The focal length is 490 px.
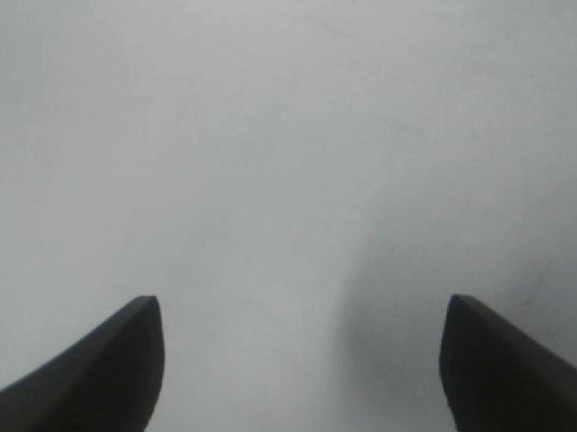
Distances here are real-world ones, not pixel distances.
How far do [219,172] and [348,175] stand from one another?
0.067 meters

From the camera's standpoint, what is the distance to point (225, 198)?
0.833 feet

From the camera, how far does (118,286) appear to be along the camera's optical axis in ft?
0.846

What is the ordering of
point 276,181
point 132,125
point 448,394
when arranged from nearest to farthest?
point 448,394 → point 276,181 → point 132,125

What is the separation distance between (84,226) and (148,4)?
132mm

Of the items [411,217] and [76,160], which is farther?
[76,160]

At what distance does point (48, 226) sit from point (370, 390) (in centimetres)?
18.9

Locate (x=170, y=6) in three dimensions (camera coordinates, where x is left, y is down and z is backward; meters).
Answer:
(0.068, -0.120, -0.284)

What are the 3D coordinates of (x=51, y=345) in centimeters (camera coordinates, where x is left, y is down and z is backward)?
(12.1, 6.6, -26.0)

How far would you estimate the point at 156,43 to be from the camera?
11.08 inches

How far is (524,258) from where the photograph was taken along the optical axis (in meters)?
0.217

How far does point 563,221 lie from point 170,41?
222mm

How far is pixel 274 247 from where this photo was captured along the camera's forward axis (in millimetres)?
243

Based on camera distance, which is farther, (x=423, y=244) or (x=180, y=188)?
(x=180, y=188)

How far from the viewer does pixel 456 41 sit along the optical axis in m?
0.242

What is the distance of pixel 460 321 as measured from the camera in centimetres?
10.7

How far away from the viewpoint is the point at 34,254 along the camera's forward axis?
0.273m

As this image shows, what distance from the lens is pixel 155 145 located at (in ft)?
0.882

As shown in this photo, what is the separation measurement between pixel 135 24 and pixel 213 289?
0.161 meters

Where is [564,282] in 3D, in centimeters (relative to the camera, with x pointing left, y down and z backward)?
(-11.8, 2.9, -21.1)

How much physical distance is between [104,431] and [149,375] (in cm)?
2.2

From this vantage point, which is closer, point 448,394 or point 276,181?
point 448,394

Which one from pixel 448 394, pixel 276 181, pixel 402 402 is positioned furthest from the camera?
pixel 276 181
